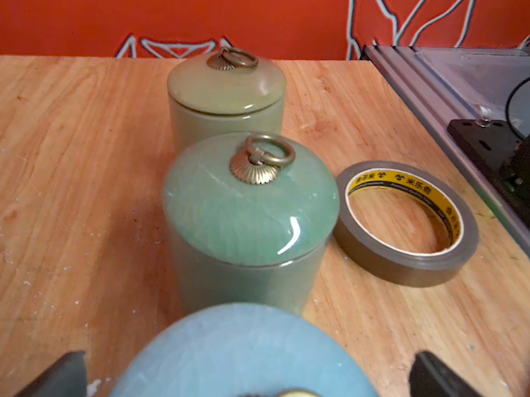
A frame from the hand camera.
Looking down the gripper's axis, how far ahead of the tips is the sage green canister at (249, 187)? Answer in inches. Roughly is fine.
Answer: ~2 inches
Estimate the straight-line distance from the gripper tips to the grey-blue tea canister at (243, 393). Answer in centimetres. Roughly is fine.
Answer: ~2 centimetres
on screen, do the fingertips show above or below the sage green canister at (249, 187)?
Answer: below
